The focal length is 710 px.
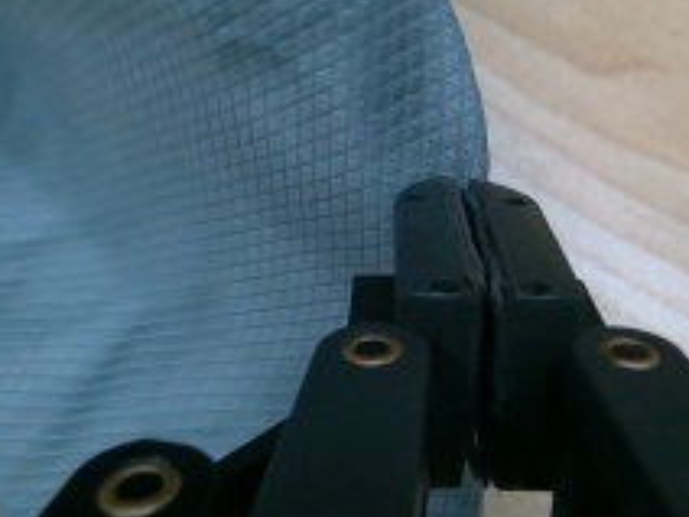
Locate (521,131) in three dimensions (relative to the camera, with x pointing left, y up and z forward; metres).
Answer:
(-0.042, 0.030, 0.161)

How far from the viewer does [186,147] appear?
0.450 feet

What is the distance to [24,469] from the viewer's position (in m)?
0.129

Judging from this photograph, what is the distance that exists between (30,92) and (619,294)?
136 millimetres

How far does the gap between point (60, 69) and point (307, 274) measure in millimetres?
76

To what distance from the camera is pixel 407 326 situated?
3.01 inches

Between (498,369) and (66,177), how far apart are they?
110mm

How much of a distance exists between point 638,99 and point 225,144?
98mm

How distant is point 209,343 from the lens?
128 mm

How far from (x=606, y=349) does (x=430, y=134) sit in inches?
2.19

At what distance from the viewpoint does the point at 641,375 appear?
66mm

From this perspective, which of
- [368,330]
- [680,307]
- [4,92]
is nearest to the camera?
[368,330]

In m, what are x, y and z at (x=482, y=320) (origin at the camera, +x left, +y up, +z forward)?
(-0.016, -0.007, 0.080)

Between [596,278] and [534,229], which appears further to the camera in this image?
[596,278]

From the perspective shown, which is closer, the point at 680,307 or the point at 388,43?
the point at 388,43

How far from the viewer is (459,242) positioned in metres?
0.086

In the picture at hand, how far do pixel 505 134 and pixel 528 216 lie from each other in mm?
75

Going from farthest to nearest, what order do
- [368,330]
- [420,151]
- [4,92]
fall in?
[4,92], [420,151], [368,330]

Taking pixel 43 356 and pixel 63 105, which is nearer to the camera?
pixel 43 356

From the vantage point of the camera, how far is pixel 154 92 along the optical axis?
0.141m

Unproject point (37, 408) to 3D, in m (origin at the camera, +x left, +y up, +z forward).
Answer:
(0.053, -0.026, 0.129)

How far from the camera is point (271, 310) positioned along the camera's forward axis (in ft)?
0.418

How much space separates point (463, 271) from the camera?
0.080 m
